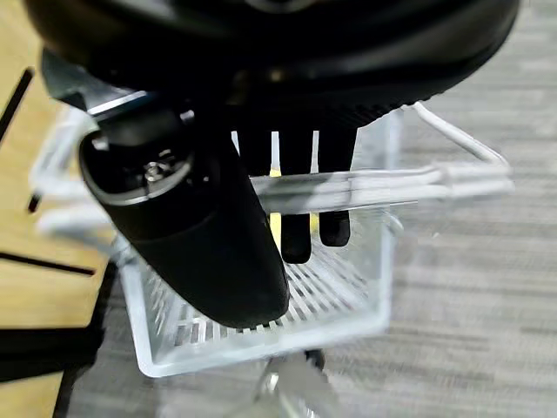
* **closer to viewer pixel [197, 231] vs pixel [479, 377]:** pixel [197, 231]
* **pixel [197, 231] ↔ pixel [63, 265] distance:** 0.628m
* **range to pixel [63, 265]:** 0.531m
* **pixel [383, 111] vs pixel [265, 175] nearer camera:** pixel [383, 111]
